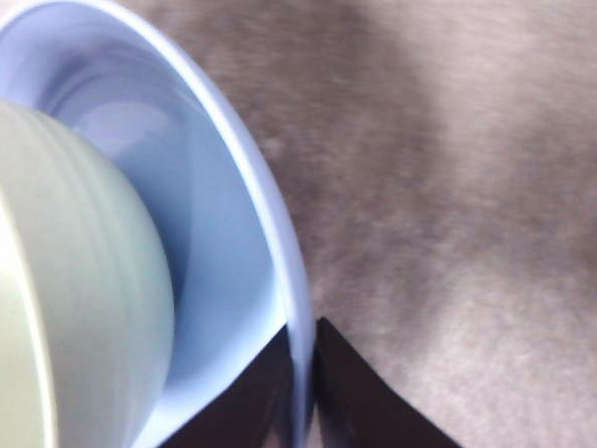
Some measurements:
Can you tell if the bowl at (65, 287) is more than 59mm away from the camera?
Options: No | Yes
Yes
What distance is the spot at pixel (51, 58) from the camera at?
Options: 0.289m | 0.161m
0.161m
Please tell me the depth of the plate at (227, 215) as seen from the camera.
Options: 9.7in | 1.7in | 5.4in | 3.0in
5.4in
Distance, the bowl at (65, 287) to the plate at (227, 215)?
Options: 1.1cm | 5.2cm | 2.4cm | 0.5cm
5.2cm
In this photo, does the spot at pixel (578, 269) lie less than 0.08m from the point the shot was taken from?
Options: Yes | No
No
